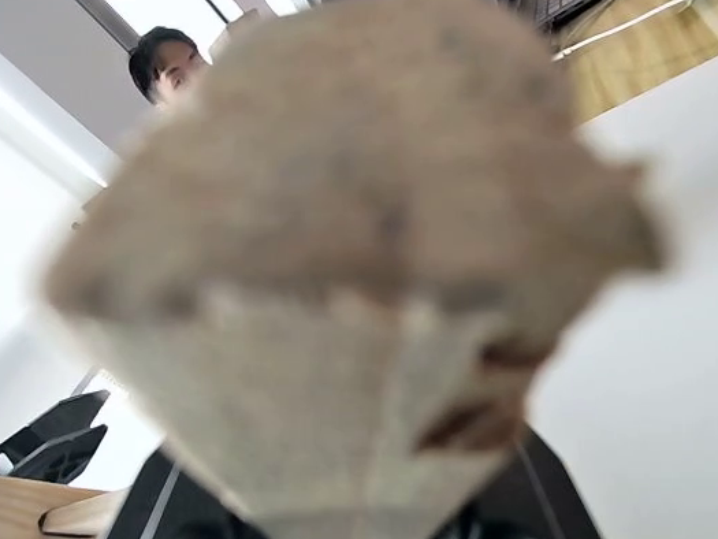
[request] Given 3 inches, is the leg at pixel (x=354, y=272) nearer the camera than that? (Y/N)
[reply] Y
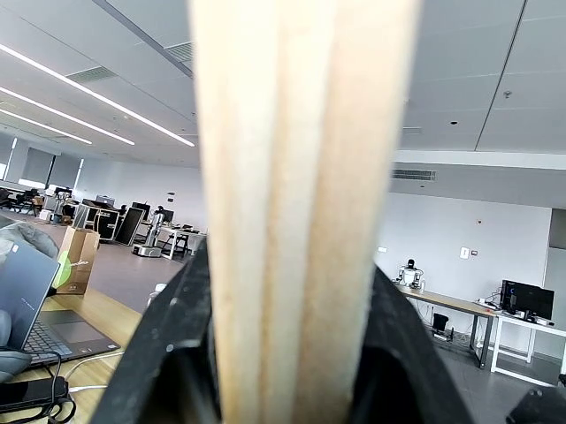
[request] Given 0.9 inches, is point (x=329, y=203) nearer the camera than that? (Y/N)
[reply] N
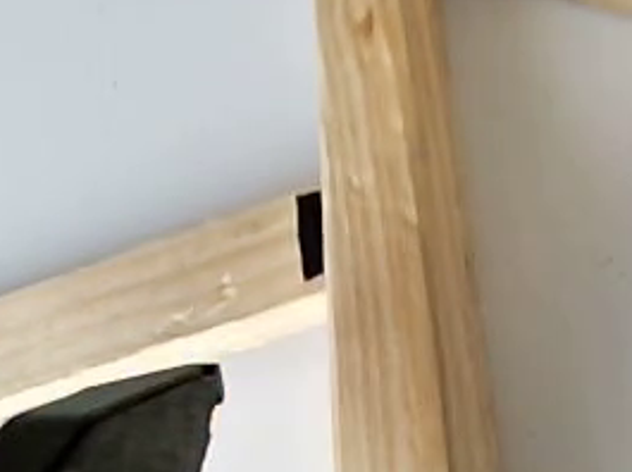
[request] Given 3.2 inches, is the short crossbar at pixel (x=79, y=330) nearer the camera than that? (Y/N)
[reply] N
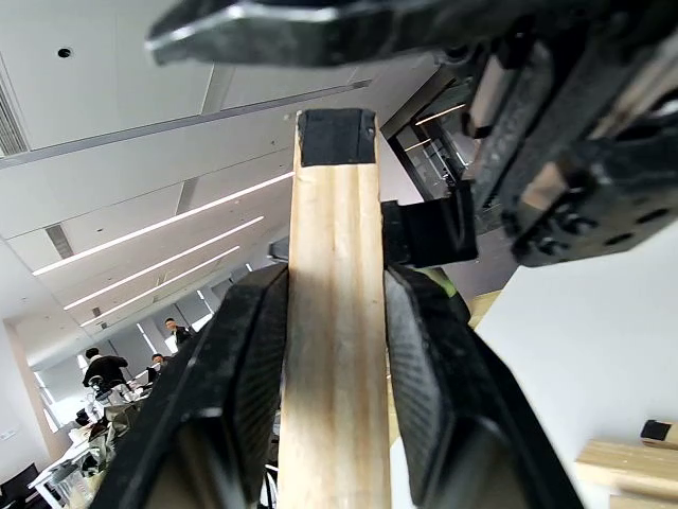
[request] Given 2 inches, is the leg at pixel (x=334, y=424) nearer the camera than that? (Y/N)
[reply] N
